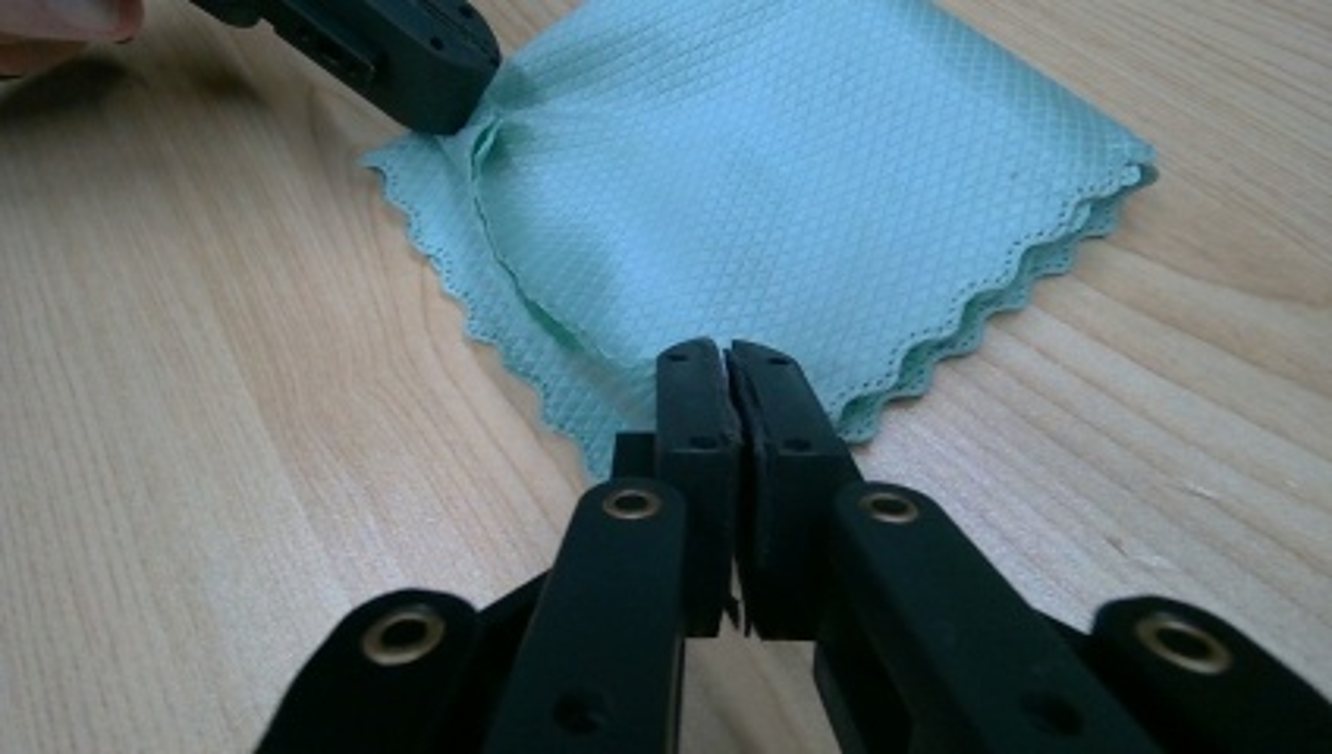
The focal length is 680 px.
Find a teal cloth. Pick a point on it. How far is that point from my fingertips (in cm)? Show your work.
Where the fingertips would meet: at (718, 429), depth ~ 11.2 cm
Teal cloth: at (796, 177), depth ~ 14.5 cm
Ahead = object depth - fingertip depth = 14.5 - 11.2 = 3.3 cm
Right of the fingertips ~ 1.9 cm
Down from the fingertips ~ -5.1 cm
Distance = sqrt(ahead**2 + right**2 + down**2) = sqrt(3.3**2 + 1.9**2 + (-5.1)**2) = 6.4 cm
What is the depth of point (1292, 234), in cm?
13.0
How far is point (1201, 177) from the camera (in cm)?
13.9
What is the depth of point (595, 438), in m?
0.12
